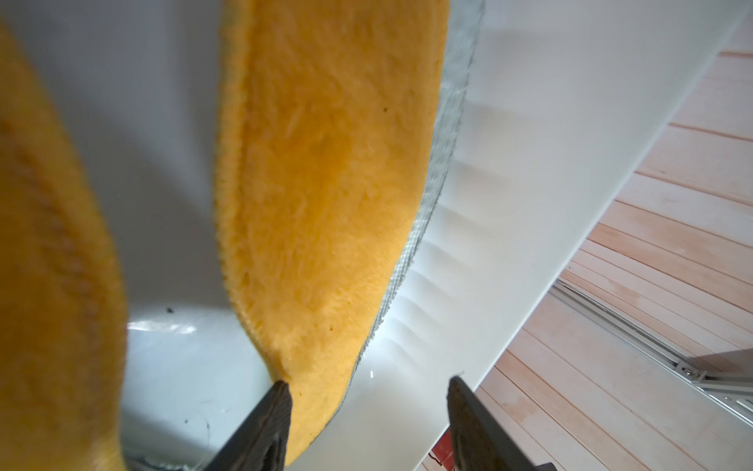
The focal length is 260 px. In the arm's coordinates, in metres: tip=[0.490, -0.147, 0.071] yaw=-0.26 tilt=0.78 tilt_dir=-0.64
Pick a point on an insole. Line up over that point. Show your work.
Insole: at (294, 280)
Where the gripper would land: (331, 342)
Gap right in the picture ≈ -0.008 m
Gap up in the picture ≈ 0.041 m
Picture right, in the arm's axes = (cos(yaw), sin(yaw)) = (cos(-0.26), sin(-0.26)) = (0.966, -0.257)
Picture up, in the arm's axes = (-sin(yaw), cos(yaw)) = (0.257, 0.966)
Move = gap right * picture right + gap up * picture up = -0.008 * (0.966, -0.257) + 0.041 * (0.257, 0.966) = (0.003, 0.042) m
Goal = tip + move = (0.490, -0.147) + (0.003, 0.042) = (0.493, -0.105) m
Distance to move = sqrt(0.003^2 + 0.042^2) = 0.042 m
Lined up to begin with (within 0.02 m)? 0.042 >= 0.02, so no
